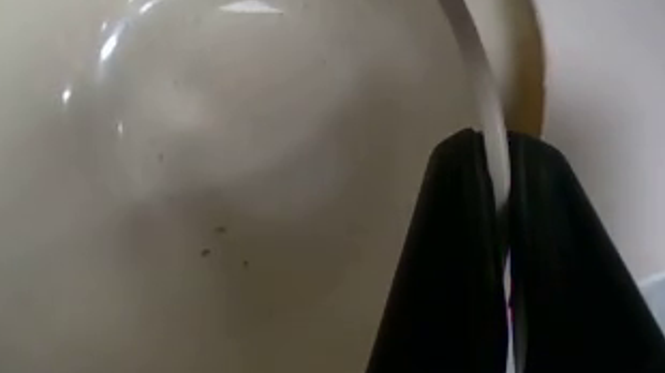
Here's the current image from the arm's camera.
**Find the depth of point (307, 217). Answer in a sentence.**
Point (307, 217) lies at roughly 18.3 cm from the camera.

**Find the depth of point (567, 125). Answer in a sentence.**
Point (567, 125) lies at roughly 18.3 cm from the camera.

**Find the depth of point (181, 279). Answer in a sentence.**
Point (181, 279) lies at roughly 18.8 cm from the camera.

